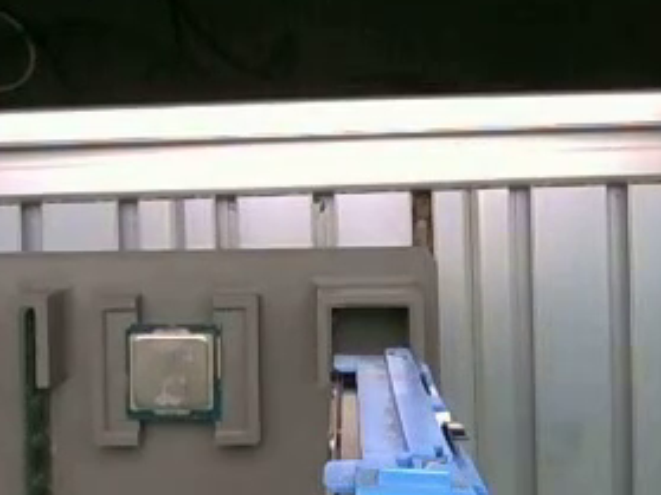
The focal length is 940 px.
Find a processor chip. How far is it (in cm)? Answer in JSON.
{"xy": [174, 358], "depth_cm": 36.3}
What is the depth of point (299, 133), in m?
0.383
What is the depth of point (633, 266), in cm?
38.4
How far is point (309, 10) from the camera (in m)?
1.223
